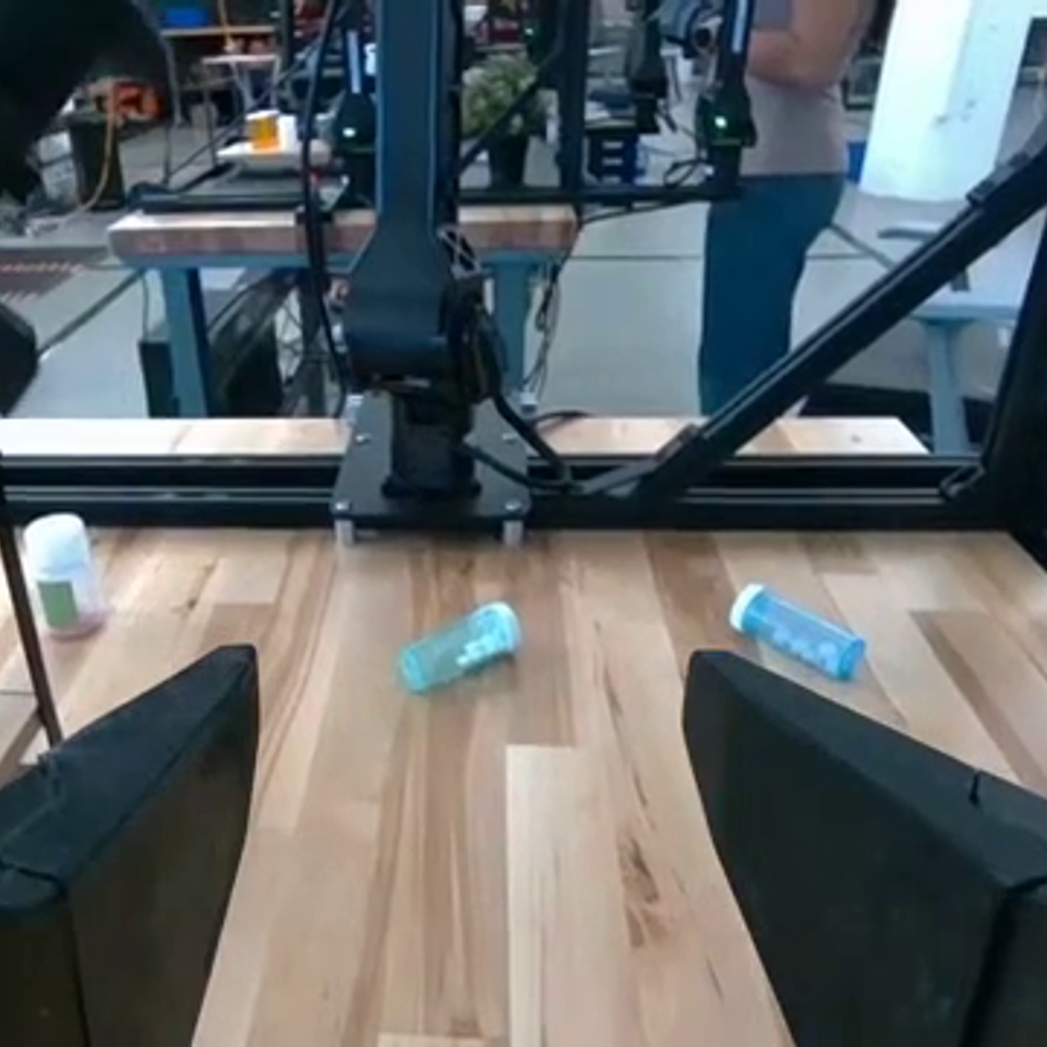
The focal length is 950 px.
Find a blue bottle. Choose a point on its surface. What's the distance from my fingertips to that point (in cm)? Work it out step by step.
Where the fingertips would meet: pixel (491, 695), depth ≈ 11.0 cm
Blue bottle: pixel (763, 615), depth ≈ 48.7 cm
Forward = object depth − fingertip depth = 48.7 − 11.0 = 37.7 cm
Right of the fingertips ≈ 17.6 cm
Down from the fingertips ≈ 2.5 cm
Distance = √(forward² + right² + down²) = √(37.7² + 17.6² + 2.5²) = 41.7 cm
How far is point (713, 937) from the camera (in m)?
0.338
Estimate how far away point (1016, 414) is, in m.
0.547
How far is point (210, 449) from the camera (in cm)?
72.0
